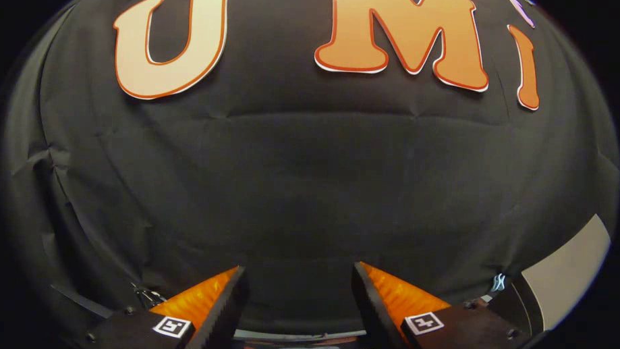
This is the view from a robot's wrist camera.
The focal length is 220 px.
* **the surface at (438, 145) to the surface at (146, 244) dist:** 85.1 centimetres
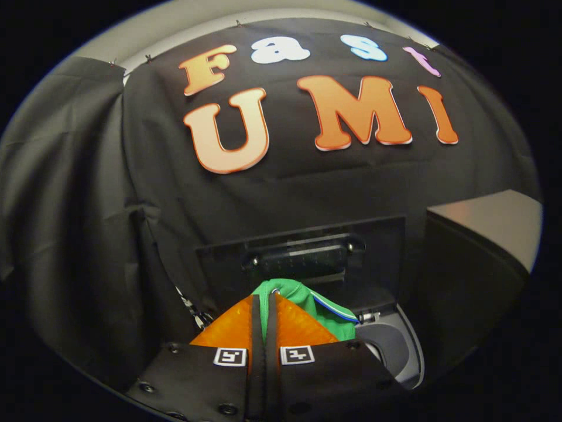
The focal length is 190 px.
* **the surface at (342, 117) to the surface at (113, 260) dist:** 87.8 centimetres
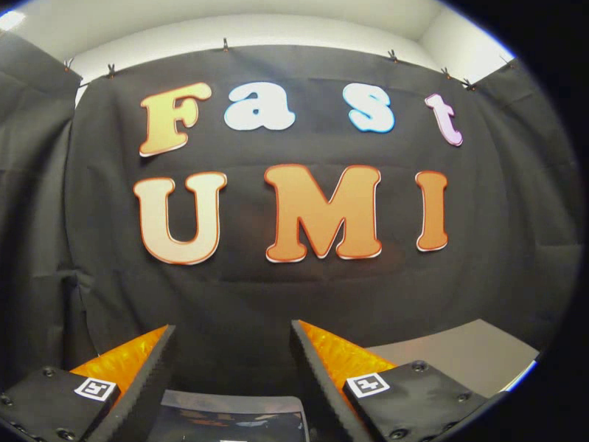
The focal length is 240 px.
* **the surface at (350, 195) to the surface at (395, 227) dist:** 20.0 centimetres
